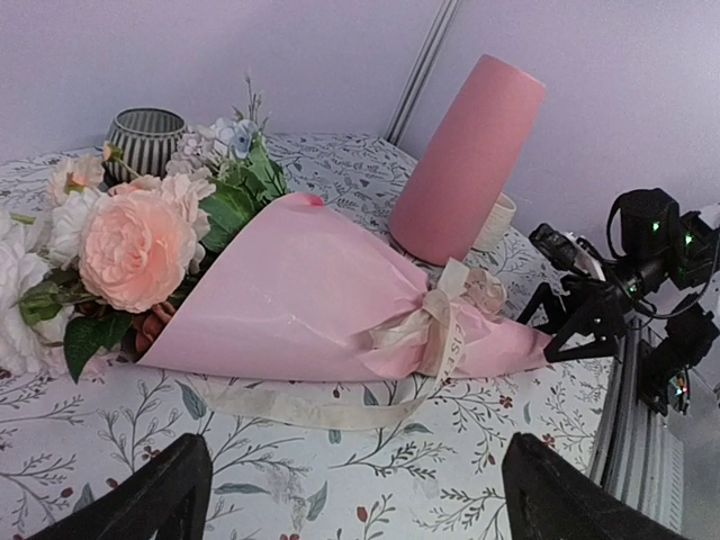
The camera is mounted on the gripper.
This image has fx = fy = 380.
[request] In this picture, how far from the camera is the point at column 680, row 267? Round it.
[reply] 33 centimeters
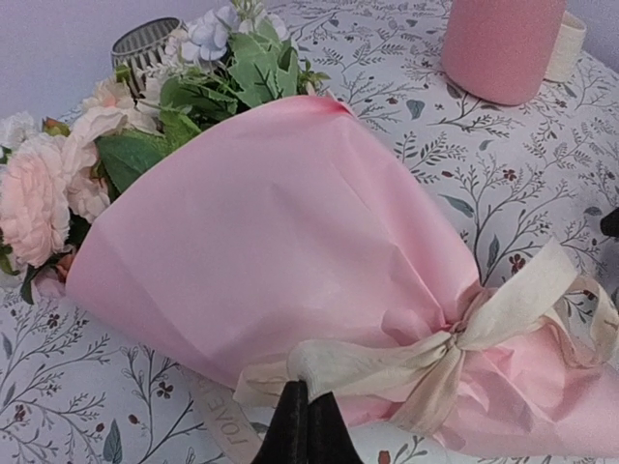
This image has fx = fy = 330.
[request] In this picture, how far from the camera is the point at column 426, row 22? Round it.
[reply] 42 centimeters
